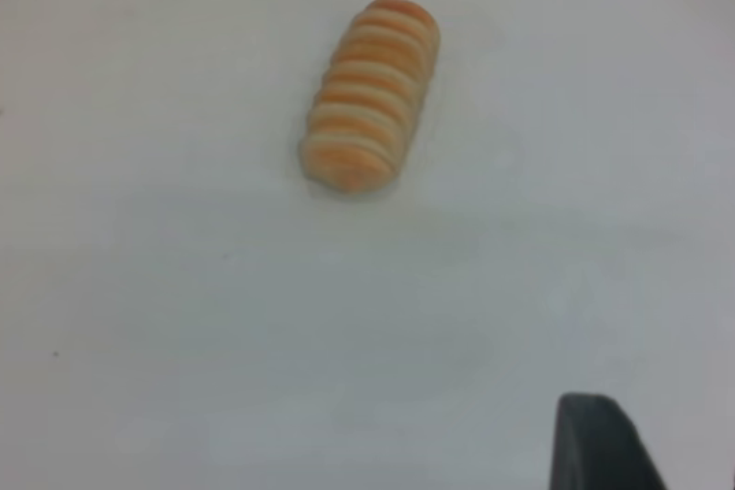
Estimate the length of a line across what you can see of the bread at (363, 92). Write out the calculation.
True size ≈ 6.3 cm
Endpoints: (323, 77), (419, 113)
Size in the image = √((419 − 323)² + (113 − 77)²) = 103 px
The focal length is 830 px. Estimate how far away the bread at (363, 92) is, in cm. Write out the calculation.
Distance from the camera = focal length × true size ÷ size in the image = 830 × 6.3 ÷ 103 = 50.8 cm
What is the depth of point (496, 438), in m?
0.432
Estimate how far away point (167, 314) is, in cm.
45.6
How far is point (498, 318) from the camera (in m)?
0.466
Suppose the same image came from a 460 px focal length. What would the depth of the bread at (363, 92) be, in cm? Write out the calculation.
Distance from the camera = focal length × true size ÷ size in the image = 460 × 6.3 ÷ 103 = 28.1 cm
